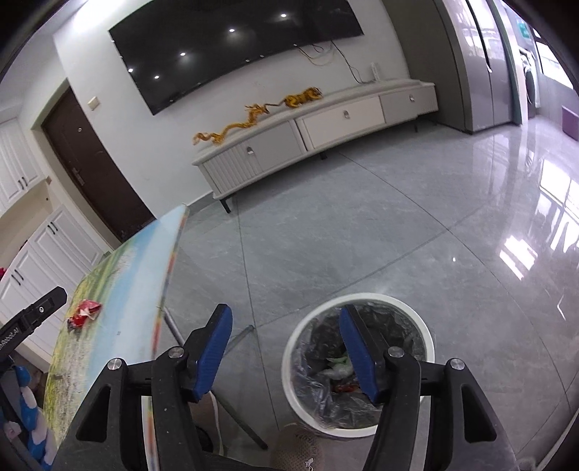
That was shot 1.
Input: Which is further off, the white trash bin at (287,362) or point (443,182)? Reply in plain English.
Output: Point (443,182) is deeper.
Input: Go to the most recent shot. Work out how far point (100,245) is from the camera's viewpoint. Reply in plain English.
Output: About 192.6 cm from the camera.
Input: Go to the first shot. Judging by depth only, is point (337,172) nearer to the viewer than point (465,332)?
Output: nope
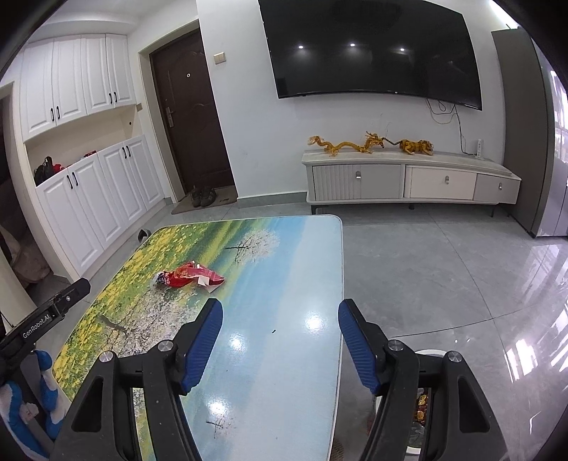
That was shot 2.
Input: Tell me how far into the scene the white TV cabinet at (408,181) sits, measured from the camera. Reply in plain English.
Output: The white TV cabinet at (408,181) sits about 115.9 cm away.
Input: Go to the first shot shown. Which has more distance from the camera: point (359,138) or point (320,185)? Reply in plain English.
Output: Point (359,138) is the more distant one.
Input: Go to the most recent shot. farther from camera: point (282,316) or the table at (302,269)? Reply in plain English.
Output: I think the table at (302,269).
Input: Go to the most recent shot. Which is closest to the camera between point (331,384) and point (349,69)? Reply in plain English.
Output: It's point (331,384).
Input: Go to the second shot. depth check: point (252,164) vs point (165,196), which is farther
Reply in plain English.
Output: I think point (165,196).
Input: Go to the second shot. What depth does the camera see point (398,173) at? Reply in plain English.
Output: Around 114.3 cm.
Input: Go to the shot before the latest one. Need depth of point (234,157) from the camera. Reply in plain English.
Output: Approximately 117.8 cm.
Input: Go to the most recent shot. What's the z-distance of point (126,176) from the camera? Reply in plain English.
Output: Roughly 171.8 cm.
